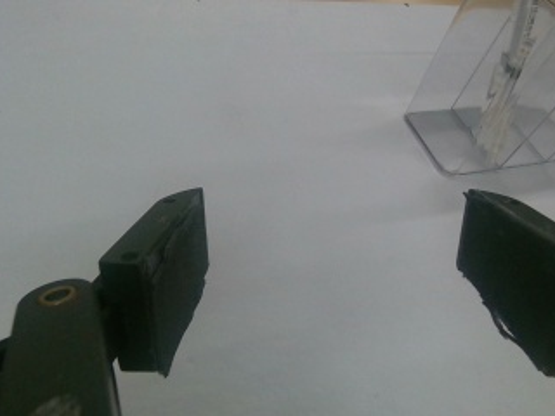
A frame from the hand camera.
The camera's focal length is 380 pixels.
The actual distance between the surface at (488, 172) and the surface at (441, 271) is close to 9.0 centimetres.
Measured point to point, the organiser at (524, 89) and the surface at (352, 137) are 9.3 centimetres apart.
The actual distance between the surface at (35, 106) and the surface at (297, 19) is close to 20.6 centimetres.
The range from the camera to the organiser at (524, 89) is 17.7 centimetres.
